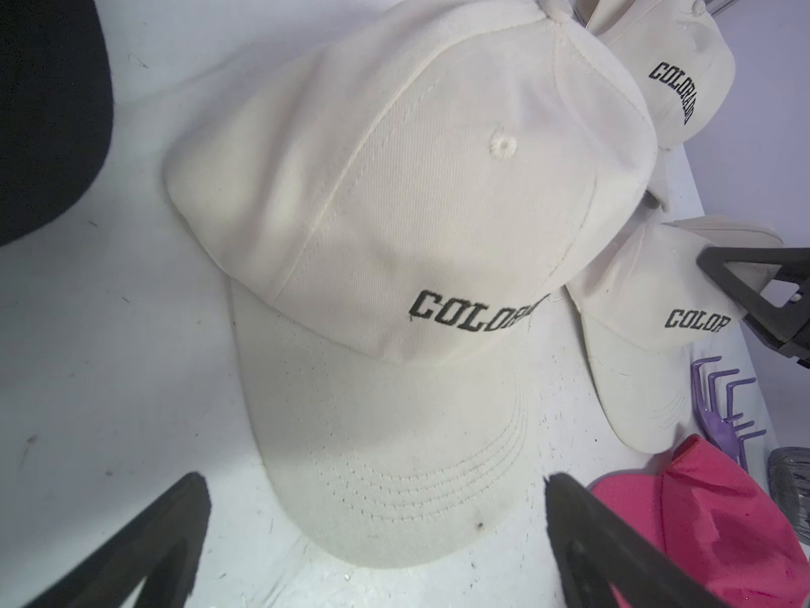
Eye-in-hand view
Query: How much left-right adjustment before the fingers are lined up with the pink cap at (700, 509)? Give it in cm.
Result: 23.6 cm right to line up with the pink cap at (700, 509).
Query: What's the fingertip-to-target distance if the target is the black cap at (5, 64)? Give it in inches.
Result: That's about 6.2 in.
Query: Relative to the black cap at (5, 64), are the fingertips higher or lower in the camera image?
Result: The fingertips are lower in the camera image.
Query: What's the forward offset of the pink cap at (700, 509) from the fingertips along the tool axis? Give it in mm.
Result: Roughly 95 mm ahead of the tips.
